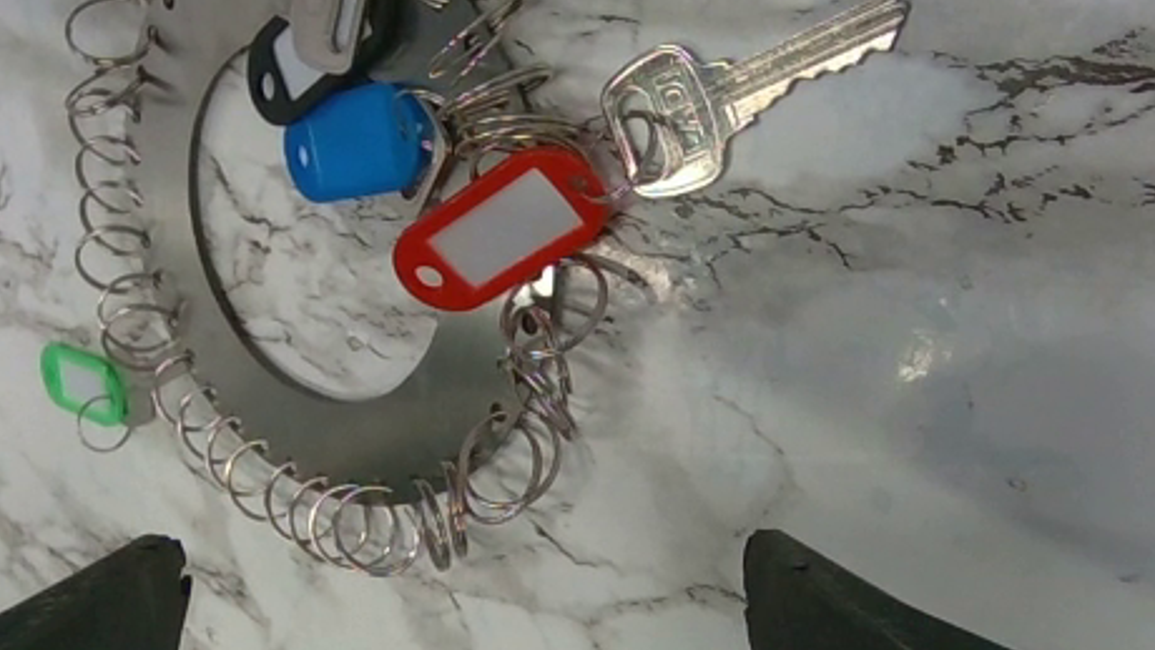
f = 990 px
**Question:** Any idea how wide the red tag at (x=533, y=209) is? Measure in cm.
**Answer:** 2.1 centimeters

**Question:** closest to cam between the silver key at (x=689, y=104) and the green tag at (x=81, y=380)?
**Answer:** the silver key

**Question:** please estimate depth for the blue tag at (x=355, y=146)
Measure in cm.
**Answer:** 21.1 centimeters

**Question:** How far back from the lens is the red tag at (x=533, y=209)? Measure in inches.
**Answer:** 7.2 inches

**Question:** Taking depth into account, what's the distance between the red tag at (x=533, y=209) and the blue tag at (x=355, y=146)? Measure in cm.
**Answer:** 5.0 centimeters

